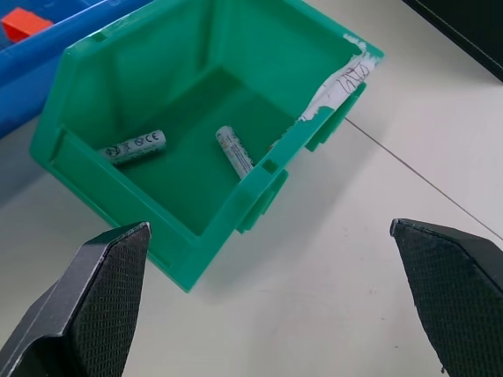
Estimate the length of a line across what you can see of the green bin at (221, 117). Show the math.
True size: about 13.7 cm
Edge pixels: (112, 22), (287, 175)
Size in the image = sqrt((287 - 112)^2 + (175 - 22)^2) = 232 px
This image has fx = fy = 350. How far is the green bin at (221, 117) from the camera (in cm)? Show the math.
Depth = focal length * true size / size in the image = 350 * 13.7 / 232 = 20.7 cm
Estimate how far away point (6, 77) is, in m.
0.198
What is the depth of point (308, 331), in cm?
21.6
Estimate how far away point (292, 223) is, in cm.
25.2
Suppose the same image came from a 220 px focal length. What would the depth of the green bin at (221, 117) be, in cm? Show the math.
Depth = focal length * true size / size in the image = 220 * 13.7 / 232 = 13.0 cm
